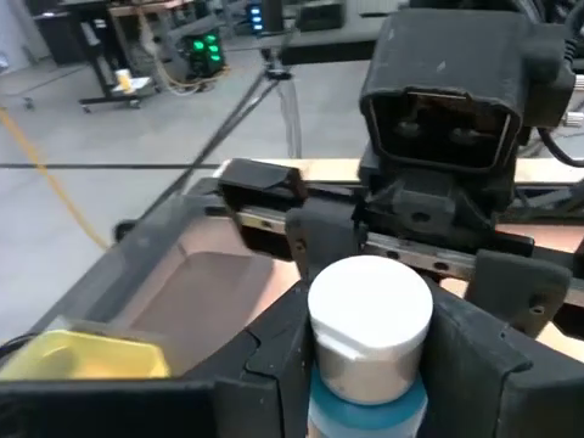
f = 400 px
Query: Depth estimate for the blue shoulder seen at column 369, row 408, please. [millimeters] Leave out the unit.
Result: 86
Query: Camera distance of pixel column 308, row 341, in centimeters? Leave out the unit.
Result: 8.5
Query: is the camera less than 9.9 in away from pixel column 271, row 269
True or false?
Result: false
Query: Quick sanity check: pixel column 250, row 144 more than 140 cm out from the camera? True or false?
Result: true
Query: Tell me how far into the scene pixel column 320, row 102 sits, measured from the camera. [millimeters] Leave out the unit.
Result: 3435
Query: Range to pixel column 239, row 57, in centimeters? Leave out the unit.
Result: 522.3
